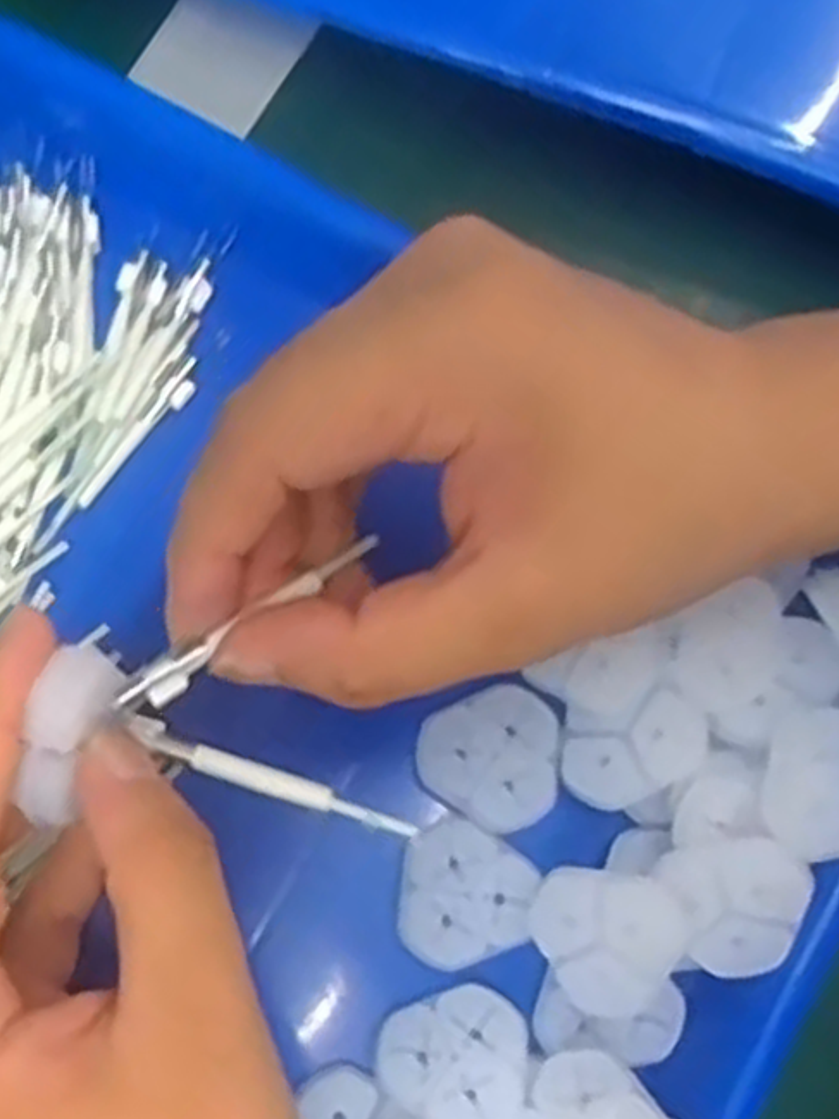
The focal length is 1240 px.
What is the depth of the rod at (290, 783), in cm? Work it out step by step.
Opposite edges: (129, 728), (415, 837)
Actual size ≈ 6.2 cm
Apparent size = √((415 − 129)² + (837 − 728)²) = 306 px
Distance = focal length × actual size / apparent size = 1240 × 6.2 / 306 = 25.1 cm
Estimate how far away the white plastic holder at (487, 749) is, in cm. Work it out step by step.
Opposite edges: (500, 683), (500, 835)
Actual size ≈ 3.9 cm
Apparent size = 835 − 683 = 152 px
Distance = focal length × actual size / apparent size = 1240 × 3.9 / 152 = 31.8 cm
